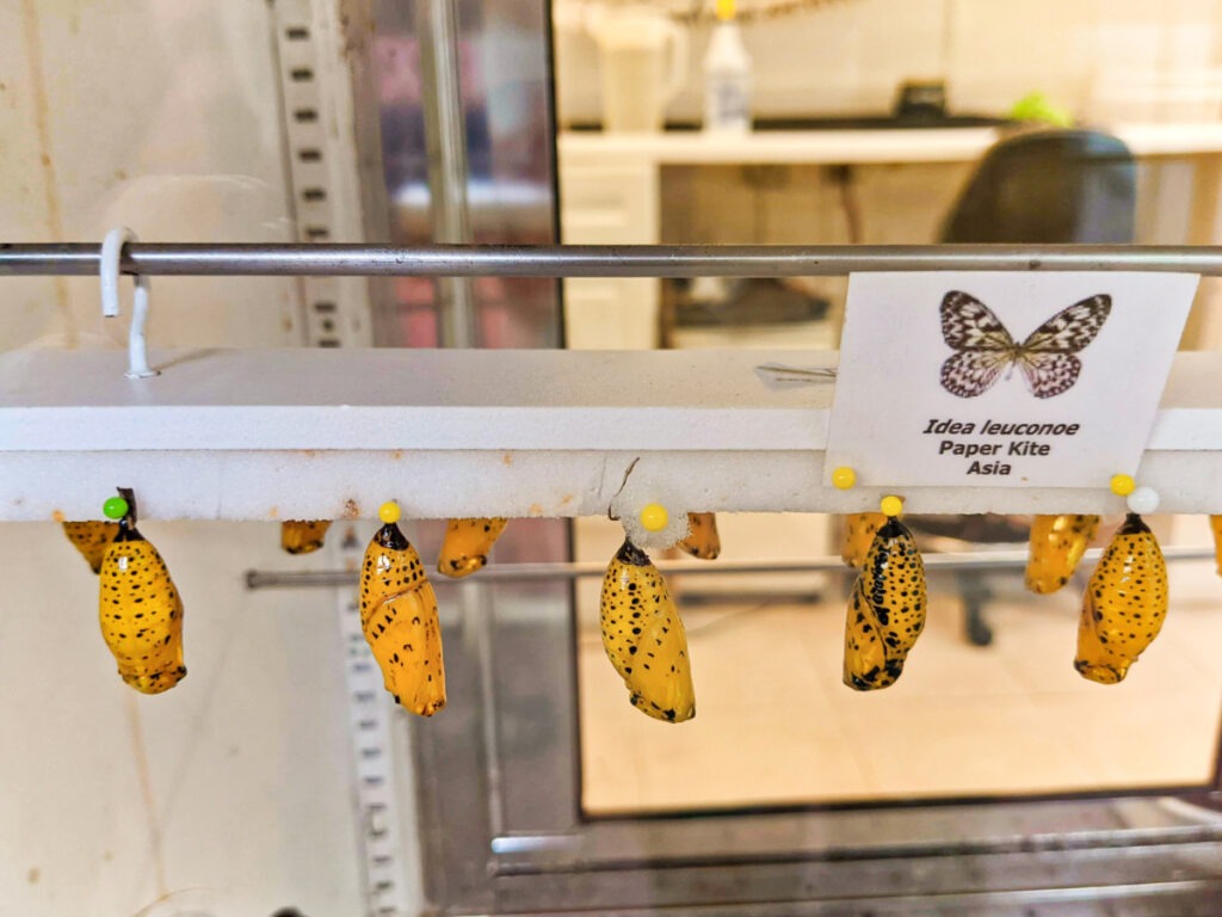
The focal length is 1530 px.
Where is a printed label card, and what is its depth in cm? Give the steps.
Position in the image: (1001, 377)
Edges: (835, 400), (1173, 352)
Apparent size = √((1173 - 835)² + (400 - 352)²) = 341 px
Real size ≈ 4.8 cm
Depth = focal length × real size / apparent size = 1530 × 4.8 / 341 = 21.5 cm
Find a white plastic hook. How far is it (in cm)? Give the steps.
Position in the image: (137, 301)
Edges: (111, 231), (142, 377)
Apparent size = √((142 - 111)² + (377 - 231)²) = 149 px
Real size ≈ 2.2 cm
Depth = focal length × real size / apparent size = 1530 × 2.2 / 149 = 22.6 cm
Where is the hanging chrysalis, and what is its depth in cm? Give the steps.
Position in the image: (402, 617)
Edges: (380, 510), (421, 715)
Apparent size = √((421 - 380)² + (715 - 510)²) = 209 px
Real size ≈ 3.1 cm
Depth = focal length × real size / apparent size = 1530 × 3.1 / 209 = 22.7 cm
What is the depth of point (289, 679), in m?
0.338
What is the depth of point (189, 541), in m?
0.291
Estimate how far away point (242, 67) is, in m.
0.292
